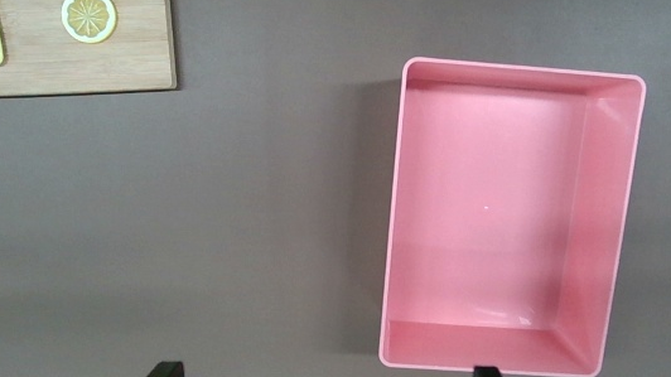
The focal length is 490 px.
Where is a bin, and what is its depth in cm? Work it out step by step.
Pixel: (608, 221)
Endpoints: (391, 210), (624, 230)
Span in pixels = sqrt((624 - 391)^2 + (230 - 210)^2) = 234 px
True span ≈ 25.5 cm
Distance = focal length * true span / span in pixels = 490 * 25.5 / 234 = 53.4 cm
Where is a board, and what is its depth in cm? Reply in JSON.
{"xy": [34, 69], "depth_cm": 56.0}
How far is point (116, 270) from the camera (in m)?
0.605
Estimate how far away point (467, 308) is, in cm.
61.8
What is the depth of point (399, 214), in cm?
59.7
